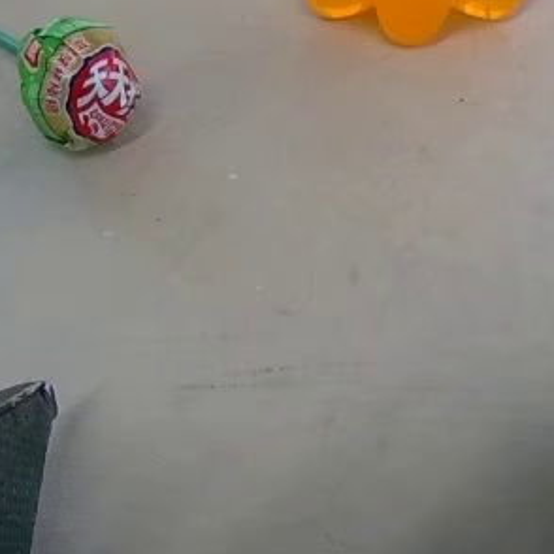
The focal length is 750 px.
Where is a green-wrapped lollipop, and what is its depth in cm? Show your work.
Pixel: (78, 78)
Opposite edges: (21, 89), (105, 26)
Span in the image = sqrt((105 - 21)**2 + (89 - 26)**2) = 105 px
Real span ~ 2.2 cm
Depth = focal length * real span / span in the image = 750 * 2.2 / 105 = 15.7 cm
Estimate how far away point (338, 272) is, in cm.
12.9
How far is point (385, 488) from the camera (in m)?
0.10
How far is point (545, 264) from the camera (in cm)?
12.5
